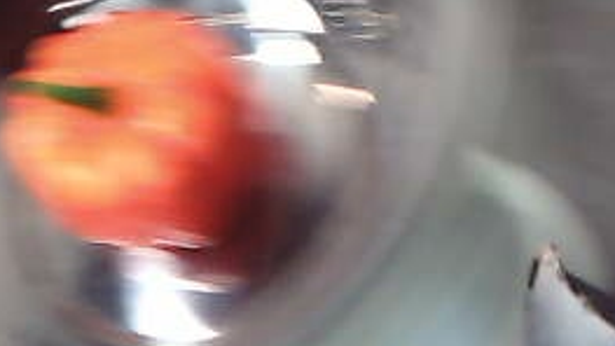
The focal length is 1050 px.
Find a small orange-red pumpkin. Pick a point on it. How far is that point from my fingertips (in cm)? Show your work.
Where the fingertips would meet: pixel (193, 286), depth ≈ 13.4 cm
Small orange-red pumpkin: pixel (132, 122), depth ≈ 31.5 cm
Ahead = object depth - fingertip depth = 31.5 - 13.4 = 18.1 cm
Right of the fingertips ≈ -1.8 cm
Down from the fingertips ≈ -1.4 cm
Distance = √(ahead² + right² + down²) = √(18.1² + (-1.8)² + (-1.4)²) = 18.2 cm
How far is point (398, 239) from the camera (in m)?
0.239
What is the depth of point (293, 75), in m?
0.410
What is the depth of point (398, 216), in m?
0.241
